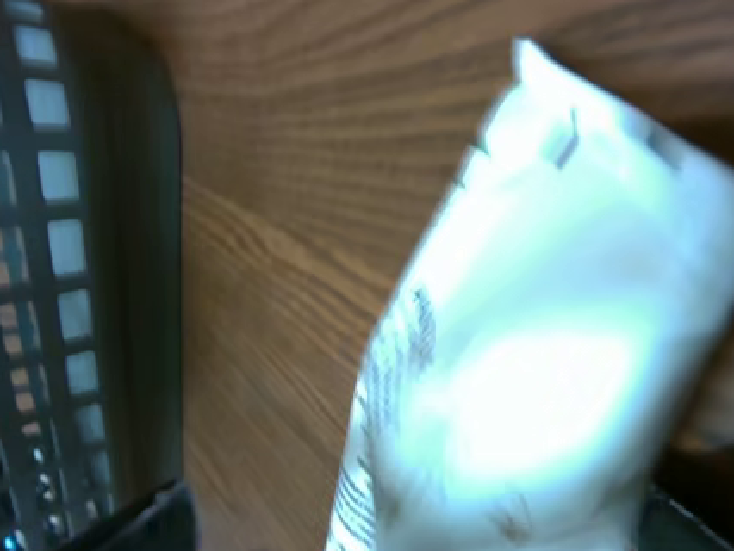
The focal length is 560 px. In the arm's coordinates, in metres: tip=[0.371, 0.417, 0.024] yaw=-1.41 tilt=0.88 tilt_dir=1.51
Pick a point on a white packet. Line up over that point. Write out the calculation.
White packet: pixel (597, 247)
Going straight down, the gripper lands at: (470, 483)
Gap right in the picture ≈ 0.015 m
Gap up in the picture ≈ 0.045 m
Picture right, in the arm's axes = (cos(yaw), sin(yaw)) = (cos(-1.41), sin(-1.41)) = (0.160, -0.987)
Picture up, in the arm's axes = (-sin(yaw), cos(yaw)) = (0.987, 0.160)
Move = gap right × picture right + gap up × picture up = 0.015 × (0.160, -0.987) + 0.045 × (0.987, 0.160) = (0.047, -0.008) m
New position = tip + move = (0.371, 0.417) + (0.047, -0.008) = (0.418, 0.409) m
Distance to move = √(0.047² + (-0.008)²) = 0.048 m
Already lined up (within 0.02 m)? 0.048 ≥ 0.02, so no
